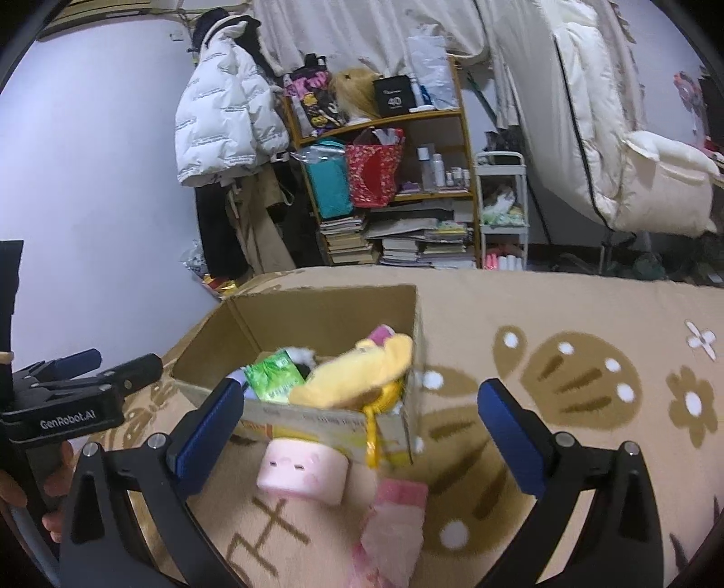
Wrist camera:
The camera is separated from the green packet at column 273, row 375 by 27.4 cm.
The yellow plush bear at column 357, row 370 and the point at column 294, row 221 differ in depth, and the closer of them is the yellow plush bear at column 357, row 370.
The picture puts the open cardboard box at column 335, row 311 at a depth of 31.9 cm.
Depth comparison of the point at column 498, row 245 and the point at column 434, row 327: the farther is the point at column 498, row 245.
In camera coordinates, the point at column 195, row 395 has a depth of 23.3 cm.
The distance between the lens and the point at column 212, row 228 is 107.1 cm.
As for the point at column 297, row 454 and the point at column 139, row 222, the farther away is the point at column 139, row 222.
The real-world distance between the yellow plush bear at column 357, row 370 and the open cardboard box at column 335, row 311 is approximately 11.8 cm.
